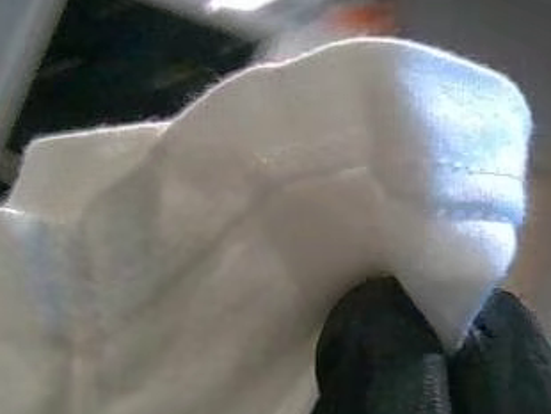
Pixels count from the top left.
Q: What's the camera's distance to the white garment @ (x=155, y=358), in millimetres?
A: 104 mm.
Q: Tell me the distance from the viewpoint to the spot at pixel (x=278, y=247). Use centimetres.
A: 9.5 cm.
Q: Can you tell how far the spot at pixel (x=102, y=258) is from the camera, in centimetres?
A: 11.1 cm.
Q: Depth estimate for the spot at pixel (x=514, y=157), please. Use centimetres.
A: 8.1 cm.
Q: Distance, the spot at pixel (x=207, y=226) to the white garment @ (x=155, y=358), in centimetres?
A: 2.0 cm.
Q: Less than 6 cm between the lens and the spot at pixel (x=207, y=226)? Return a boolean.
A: False
